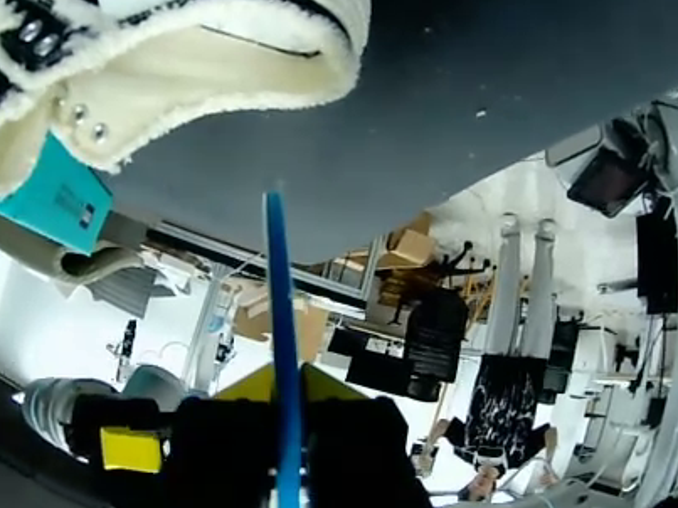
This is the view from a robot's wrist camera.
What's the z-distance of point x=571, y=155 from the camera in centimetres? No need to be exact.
79 centimetres
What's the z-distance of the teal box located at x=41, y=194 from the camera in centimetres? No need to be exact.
36 centimetres
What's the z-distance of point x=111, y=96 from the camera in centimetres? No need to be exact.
14 centimetres
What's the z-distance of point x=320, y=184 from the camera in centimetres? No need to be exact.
36 centimetres
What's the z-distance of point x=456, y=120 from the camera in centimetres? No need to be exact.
21 centimetres
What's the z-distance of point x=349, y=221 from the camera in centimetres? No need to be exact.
44 centimetres
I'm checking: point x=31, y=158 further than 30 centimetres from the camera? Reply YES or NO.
NO
